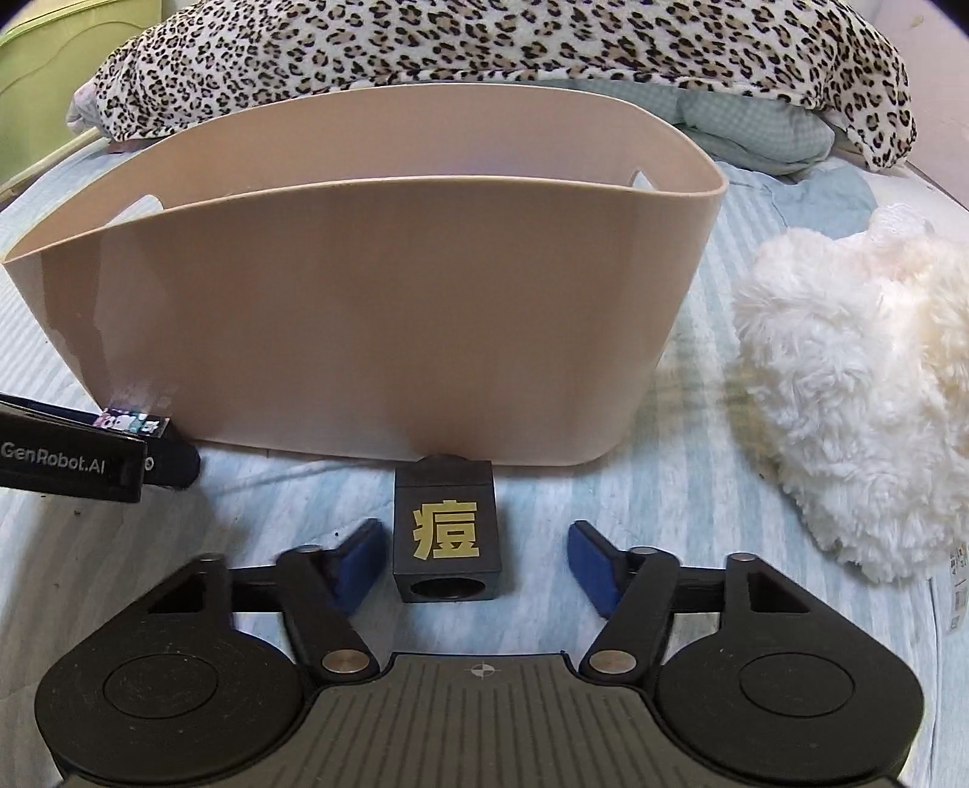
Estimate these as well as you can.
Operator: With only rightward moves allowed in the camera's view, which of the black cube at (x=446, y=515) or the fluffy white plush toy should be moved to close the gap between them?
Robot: the black cube
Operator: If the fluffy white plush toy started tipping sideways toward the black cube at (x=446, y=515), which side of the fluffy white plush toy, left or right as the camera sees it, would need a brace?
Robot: left
